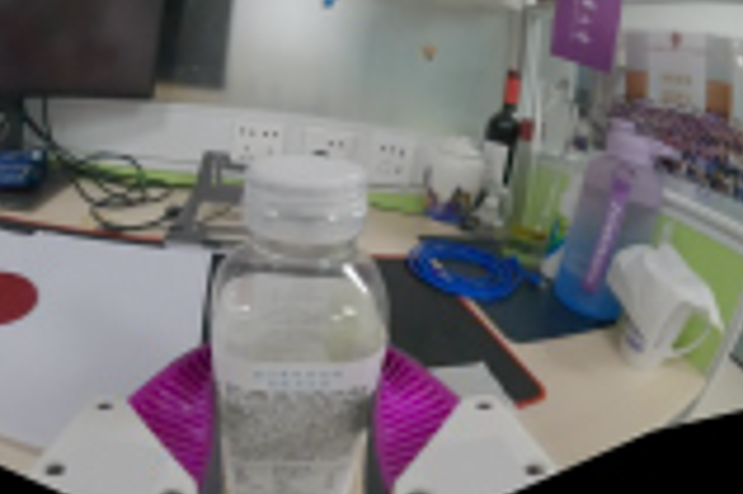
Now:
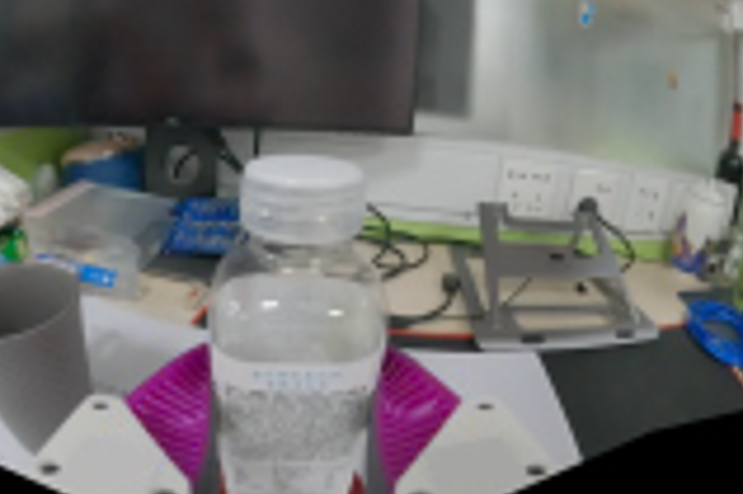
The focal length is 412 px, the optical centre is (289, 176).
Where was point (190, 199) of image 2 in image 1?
[2, 152]
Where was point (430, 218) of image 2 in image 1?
[180, 168]
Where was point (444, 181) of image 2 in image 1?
[189, 137]
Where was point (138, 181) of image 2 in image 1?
out of view
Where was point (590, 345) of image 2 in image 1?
hidden
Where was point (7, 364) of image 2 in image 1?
out of view
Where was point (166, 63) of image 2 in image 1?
out of view
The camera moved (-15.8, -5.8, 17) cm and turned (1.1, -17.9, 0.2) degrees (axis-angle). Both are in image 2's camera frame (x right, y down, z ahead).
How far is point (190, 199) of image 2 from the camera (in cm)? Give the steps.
In image 1: (2, 152)
Lens distortion: too large to triangulate
Depth ≈ 52.1 cm
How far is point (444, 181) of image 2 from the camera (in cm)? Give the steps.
In image 1: (189, 137)
Lens distortion: too large to triangulate
Depth ≈ 52.0 cm
